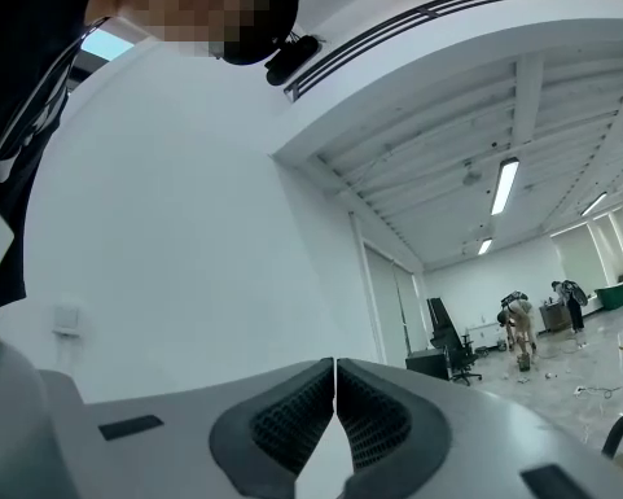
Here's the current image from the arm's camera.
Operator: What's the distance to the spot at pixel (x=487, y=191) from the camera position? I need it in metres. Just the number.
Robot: 2.05
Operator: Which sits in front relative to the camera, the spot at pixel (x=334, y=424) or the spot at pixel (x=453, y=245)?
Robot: spot at pixel (x=334, y=424)
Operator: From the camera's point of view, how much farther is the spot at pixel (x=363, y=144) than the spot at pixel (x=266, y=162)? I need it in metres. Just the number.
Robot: 0.31
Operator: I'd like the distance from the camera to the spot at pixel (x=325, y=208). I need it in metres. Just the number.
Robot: 1.71
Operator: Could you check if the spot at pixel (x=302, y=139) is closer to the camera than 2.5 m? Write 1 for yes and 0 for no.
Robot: 1
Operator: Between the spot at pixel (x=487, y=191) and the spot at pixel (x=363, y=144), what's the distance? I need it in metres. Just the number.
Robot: 2.04
